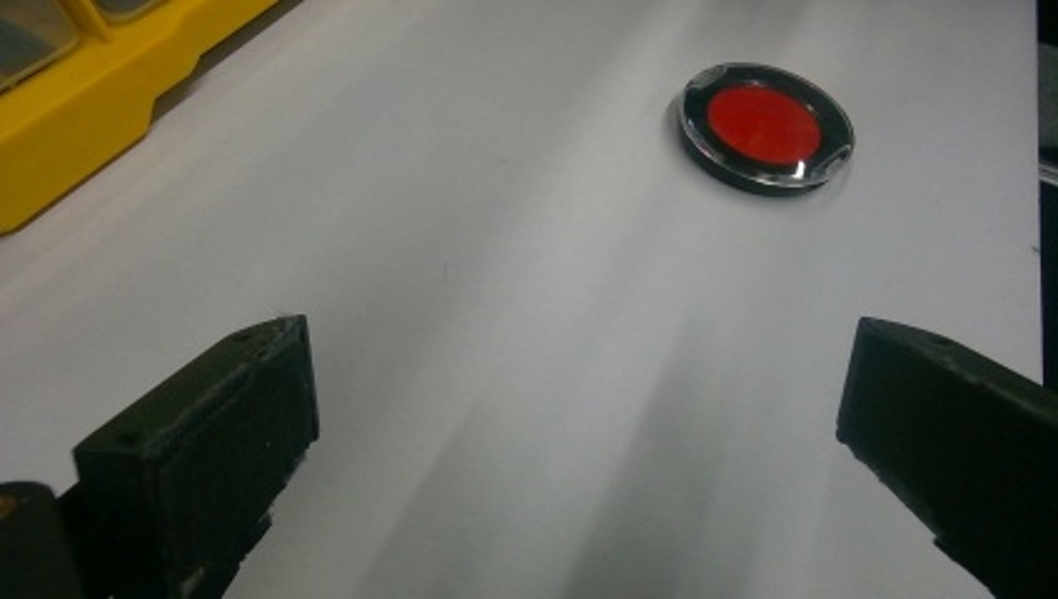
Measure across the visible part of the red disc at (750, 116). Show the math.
Real span ≈ 3.9 cm
Edges: (712, 98), (815, 149)
Span in pixels = √((815 - 712)² + (149 - 98)²) = 115 px
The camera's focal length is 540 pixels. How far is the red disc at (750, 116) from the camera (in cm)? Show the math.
Distance = focal length · real span / span in pixels = 540 · 3.9 / 115 = 18.3 cm
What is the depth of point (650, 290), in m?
0.160
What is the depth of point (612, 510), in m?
0.127
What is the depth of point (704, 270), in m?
0.165
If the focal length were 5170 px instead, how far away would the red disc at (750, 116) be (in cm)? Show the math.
Distance = focal length · real span / span in pixels = 5170 · 3.9 / 115 = 175.3 cm
